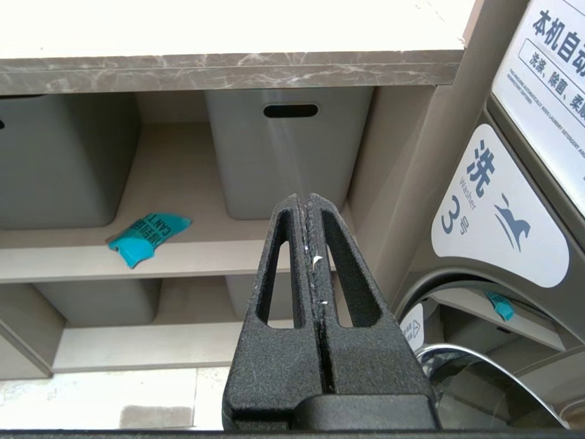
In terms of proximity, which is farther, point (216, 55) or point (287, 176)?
point (287, 176)

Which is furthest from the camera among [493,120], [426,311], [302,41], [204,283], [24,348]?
[204,283]

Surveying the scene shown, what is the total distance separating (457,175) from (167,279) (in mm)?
932

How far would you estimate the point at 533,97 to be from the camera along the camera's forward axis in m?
0.283

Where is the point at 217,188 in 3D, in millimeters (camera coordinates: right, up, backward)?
(-159, 66, -829)

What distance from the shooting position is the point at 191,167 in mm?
864

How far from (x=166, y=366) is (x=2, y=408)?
392 mm

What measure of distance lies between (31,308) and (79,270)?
30.2cm

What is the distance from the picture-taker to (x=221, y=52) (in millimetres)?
355

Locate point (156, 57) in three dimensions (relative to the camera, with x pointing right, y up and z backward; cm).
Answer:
(-12.3, 14.6, -35.0)

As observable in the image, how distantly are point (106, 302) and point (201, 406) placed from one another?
0.340 metres

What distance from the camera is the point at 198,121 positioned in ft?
3.148

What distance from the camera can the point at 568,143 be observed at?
0.255 metres

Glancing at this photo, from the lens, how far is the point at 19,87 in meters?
0.356

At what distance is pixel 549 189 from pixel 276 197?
0.493m

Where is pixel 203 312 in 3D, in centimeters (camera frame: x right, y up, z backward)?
(-24.3, -25.3, -107.3)

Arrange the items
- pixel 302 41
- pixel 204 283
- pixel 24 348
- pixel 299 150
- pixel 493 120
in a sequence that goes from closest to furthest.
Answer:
pixel 493 120 < pixel 302 41 < pixel 299 150 < pixel 24 348 < pixel 204 283

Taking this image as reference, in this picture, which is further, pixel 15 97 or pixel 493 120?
pixel 15 97

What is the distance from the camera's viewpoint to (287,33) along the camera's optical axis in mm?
386

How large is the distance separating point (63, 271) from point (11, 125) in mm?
264

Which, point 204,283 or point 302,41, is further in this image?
point 204,283

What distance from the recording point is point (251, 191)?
706mm

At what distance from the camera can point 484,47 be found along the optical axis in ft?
1.207
